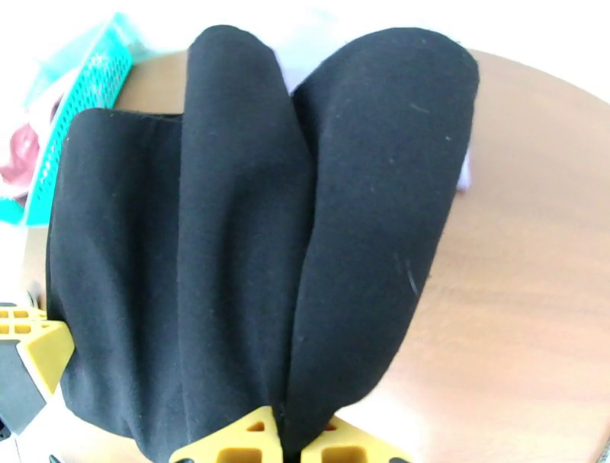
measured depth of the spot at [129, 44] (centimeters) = 37
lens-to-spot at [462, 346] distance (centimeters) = 23
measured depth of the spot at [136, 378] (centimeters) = 13
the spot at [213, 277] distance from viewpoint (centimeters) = 9
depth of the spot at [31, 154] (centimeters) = 36
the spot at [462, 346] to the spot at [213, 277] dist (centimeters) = 22
